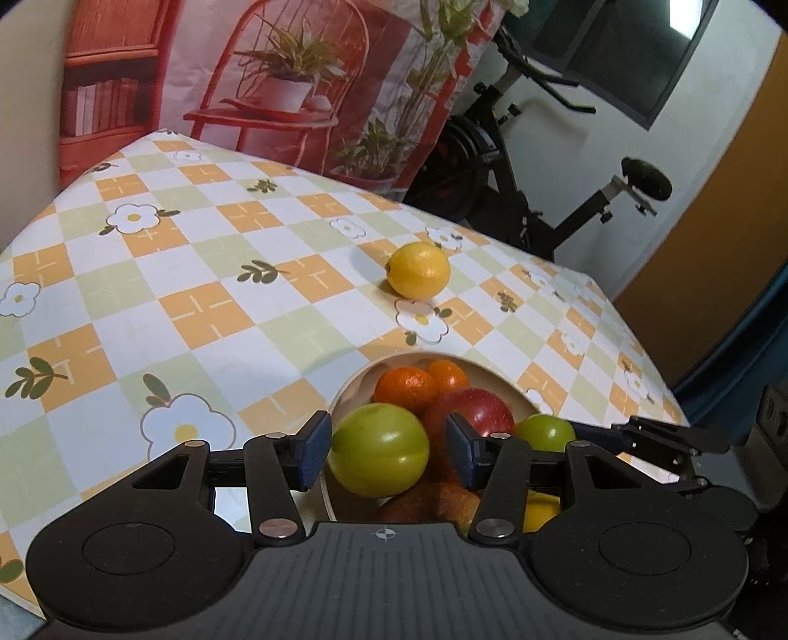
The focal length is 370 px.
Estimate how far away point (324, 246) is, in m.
0.368
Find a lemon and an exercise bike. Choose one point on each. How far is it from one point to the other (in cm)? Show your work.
Lemon: at (417, 270), depth ≈ 32.7 cm
Exercise bike: at (449, 187), depth ≈ 140.0 cm
Offset across the image ≈ 58.0 cm
Depth offset = 140.0 - 32.7 = 107.3 cm
Distance = sqrt(offset across the image^2 + depth offset^2) = sqrt(58.0^2 + 107.3^2) = 122.0 cm
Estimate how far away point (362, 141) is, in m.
1.050
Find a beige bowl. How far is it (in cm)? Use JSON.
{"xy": [343, 505], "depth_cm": 17.4}
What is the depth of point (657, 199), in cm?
93.4
